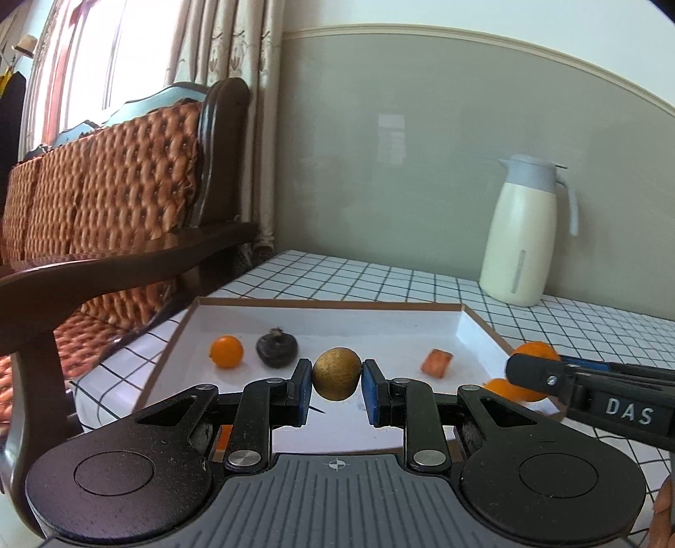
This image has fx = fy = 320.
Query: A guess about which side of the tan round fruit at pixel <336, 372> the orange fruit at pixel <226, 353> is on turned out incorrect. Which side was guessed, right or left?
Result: Right
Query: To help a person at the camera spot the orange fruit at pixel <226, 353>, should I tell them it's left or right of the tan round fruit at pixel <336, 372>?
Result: Left
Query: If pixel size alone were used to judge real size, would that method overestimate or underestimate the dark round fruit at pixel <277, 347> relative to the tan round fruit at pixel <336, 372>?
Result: Underestimate
